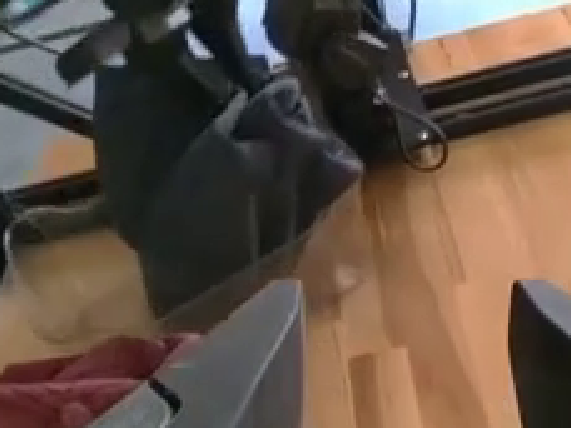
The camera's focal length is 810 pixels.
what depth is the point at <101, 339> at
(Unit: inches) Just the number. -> 27.0
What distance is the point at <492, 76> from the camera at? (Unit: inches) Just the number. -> 31.1
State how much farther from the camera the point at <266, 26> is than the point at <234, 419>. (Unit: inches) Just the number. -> 24.3
